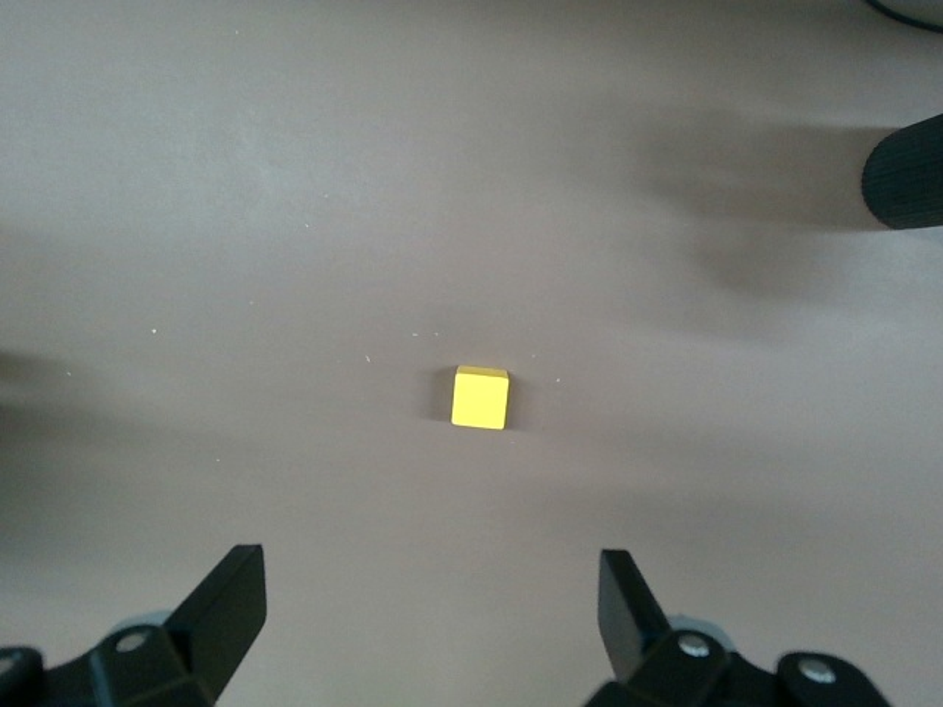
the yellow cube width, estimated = 50 millimeters
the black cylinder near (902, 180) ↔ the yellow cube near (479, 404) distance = 413 millimeters
